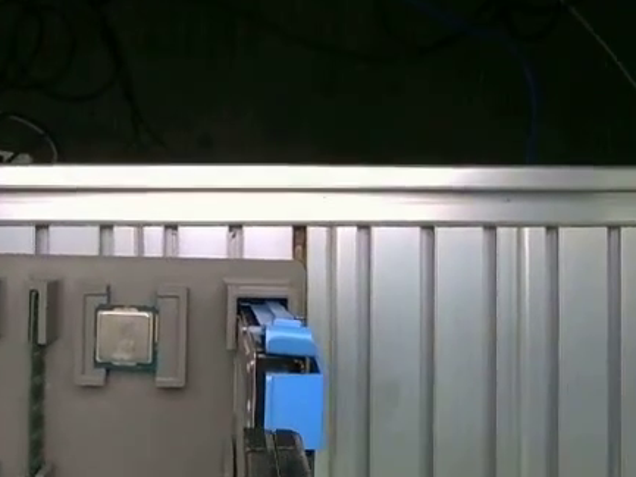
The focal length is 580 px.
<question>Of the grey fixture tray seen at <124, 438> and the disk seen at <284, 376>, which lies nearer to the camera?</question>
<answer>The disk sits closer.</answer>
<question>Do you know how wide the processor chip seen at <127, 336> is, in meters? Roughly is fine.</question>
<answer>Approximately 0.03 meters.</answer>
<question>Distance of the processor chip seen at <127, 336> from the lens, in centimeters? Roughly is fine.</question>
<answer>It's 34 centimeters away.</answer>
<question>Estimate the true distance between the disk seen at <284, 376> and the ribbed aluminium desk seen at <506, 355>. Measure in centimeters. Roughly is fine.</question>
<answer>~22 centimeters</answer>
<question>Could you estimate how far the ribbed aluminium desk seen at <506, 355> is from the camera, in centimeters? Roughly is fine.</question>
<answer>Somewhere near 36 centimeters.</answer>
